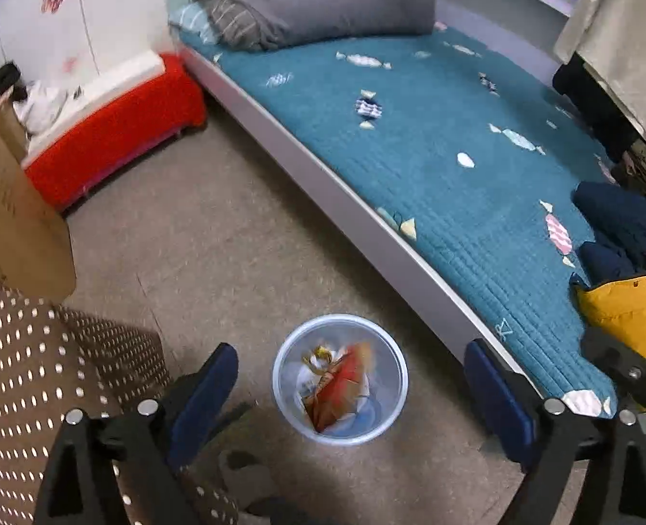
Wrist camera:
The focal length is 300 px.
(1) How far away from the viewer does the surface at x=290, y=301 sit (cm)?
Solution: 84.7 centimetres.
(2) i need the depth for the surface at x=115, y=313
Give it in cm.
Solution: The depth is 79.3 centimetres.
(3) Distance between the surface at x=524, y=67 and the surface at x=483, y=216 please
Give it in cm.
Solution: Around 111.7 centimetres.
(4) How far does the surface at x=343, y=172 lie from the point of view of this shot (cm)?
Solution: I'd say 52.5 centimetres.
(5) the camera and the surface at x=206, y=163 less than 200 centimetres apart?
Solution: Yes.
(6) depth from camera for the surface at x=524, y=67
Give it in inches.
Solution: Approximately 35.4 inches.
